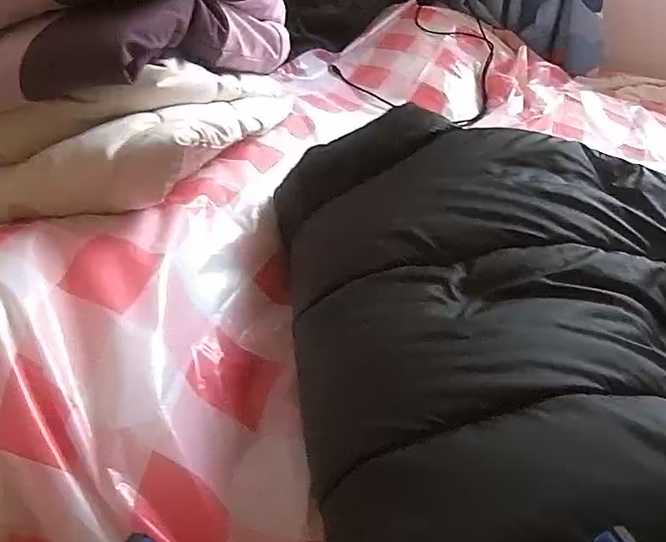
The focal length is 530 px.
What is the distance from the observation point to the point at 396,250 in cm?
28.8

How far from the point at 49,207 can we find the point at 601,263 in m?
0.349

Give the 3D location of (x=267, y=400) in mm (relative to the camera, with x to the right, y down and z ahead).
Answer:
(-42, 81, 325)

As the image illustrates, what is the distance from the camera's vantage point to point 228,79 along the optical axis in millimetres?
468

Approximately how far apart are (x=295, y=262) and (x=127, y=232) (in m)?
0.119

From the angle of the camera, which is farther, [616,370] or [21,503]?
[21,503]

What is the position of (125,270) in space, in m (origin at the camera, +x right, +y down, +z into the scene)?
(-0.133, -0.005, 0.321)

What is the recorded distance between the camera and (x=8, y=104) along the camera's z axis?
11.72 inches

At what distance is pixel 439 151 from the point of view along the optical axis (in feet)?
1.168

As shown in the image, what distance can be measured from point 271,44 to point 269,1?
0.047 meters

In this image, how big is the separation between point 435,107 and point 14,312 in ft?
2.475

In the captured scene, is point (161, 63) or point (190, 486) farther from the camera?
point (161, 63)

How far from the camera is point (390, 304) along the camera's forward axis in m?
0.256

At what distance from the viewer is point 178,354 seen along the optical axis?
0.302 metres

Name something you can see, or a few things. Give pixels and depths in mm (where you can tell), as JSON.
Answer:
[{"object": "black cable", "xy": [461, 33]}, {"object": "black puffer jacket", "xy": [512, 367], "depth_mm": 201}]

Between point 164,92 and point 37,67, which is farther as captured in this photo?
point 164,92

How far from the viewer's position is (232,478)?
267 millimetres

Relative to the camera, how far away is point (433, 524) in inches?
6.53
